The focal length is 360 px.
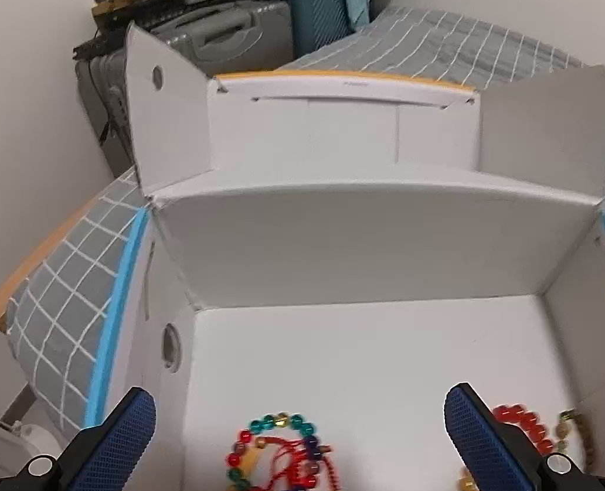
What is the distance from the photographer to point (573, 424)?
208 mm

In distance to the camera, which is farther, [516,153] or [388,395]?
[516,153]

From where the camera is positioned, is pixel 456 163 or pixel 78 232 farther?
pixel 456 163

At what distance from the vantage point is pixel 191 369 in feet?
0.83

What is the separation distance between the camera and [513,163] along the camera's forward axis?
0.35 meters

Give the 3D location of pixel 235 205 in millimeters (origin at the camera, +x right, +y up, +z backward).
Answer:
(-40, 25, -213)

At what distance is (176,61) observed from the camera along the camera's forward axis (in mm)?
272

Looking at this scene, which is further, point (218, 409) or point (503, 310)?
point (503, 310)

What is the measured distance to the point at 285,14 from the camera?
722mm

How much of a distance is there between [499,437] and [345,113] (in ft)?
1.31

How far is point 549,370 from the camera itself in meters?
0.24

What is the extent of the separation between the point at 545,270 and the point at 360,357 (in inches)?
7.34

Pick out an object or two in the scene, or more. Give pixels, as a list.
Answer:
- tangled red cord bracelet (281, 486)

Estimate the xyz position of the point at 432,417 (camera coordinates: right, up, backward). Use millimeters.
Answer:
(95, -121, -226)

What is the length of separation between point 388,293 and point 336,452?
133 mm

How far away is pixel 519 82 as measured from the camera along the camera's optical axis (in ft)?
1.05

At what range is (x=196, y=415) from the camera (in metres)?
0.23

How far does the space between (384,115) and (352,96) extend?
4.5 cm
